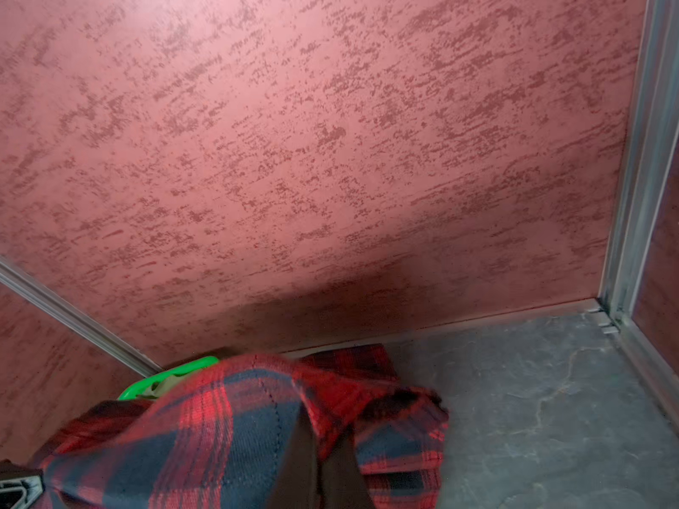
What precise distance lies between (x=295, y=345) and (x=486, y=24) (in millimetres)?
703

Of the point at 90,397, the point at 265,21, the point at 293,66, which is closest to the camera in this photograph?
the point at 265,21

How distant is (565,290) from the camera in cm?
58.9

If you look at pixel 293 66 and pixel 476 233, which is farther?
pixel 476 233

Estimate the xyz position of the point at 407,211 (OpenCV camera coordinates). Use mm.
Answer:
(108, -66, 482)

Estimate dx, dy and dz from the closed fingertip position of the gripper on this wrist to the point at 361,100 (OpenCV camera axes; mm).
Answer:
(37, -236, 278)

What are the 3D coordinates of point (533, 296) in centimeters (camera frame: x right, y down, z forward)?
(37.8, 7.7, 60.4)

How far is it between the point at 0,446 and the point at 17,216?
474 mm

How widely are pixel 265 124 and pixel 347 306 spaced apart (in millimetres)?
399

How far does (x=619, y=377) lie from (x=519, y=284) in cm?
17.9

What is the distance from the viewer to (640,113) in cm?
37.8

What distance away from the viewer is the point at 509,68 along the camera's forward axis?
1.162 feet

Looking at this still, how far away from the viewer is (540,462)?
17.95 inches

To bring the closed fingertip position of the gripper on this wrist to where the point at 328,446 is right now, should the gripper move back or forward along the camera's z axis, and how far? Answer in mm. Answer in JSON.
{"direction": "back", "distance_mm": 23}

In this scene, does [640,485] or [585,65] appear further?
[640,485]

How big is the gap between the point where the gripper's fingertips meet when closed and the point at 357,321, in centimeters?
59.9

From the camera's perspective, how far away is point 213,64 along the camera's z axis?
343 mm

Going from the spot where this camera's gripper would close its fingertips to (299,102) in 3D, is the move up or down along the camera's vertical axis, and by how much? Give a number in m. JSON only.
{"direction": "up", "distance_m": 0.238}

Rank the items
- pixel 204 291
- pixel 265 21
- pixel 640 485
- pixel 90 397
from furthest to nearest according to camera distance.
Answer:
pixel 90 397
pixel 204 291
pixel 640 485
pixel 265 21

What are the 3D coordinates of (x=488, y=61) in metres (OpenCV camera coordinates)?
(0.173, -0.213, 0.349)

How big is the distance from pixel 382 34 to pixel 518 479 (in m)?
0.596

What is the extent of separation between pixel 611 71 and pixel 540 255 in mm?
271

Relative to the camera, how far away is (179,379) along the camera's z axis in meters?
0.731

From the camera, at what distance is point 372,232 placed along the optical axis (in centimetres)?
51.0

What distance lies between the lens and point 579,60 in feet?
1.150

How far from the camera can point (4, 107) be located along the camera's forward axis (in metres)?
0.379
